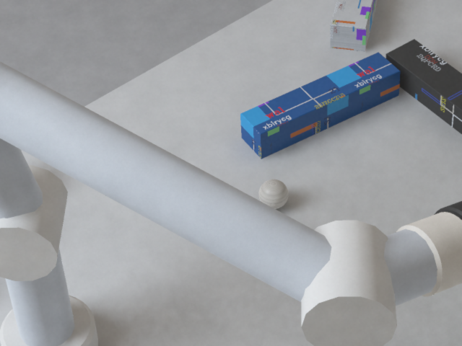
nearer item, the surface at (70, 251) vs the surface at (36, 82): surface at (36, 82)
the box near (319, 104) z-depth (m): 1.55
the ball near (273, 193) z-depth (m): 1.47
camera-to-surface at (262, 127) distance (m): 1.53
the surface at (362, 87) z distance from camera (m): 1.57
